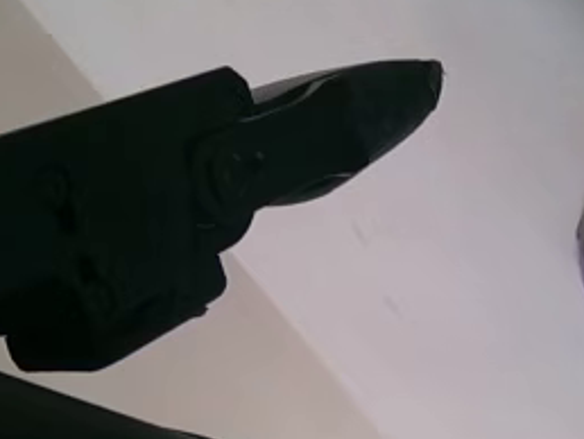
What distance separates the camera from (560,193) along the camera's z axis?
261 mm

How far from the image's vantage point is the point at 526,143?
25.7 centimetres

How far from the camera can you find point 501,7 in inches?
8.96

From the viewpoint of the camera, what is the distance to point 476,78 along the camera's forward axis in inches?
10.02

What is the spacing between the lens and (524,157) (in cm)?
26.3

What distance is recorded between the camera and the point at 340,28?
0.980 feet
